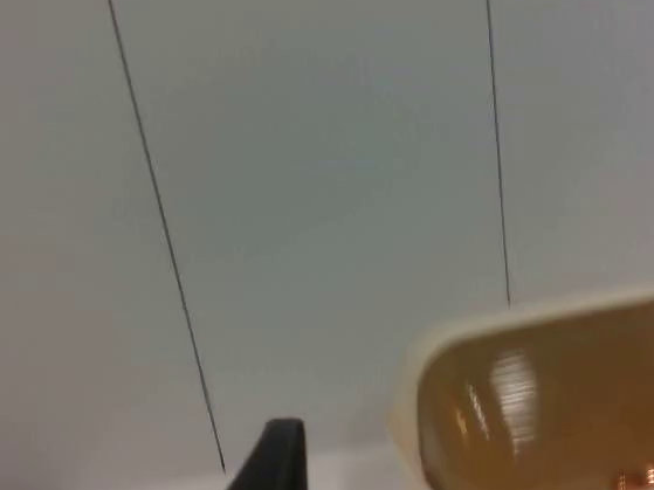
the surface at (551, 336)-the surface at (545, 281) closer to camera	The surface at (551, 336)
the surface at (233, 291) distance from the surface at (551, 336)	37.0cm
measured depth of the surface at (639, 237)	91.2cm
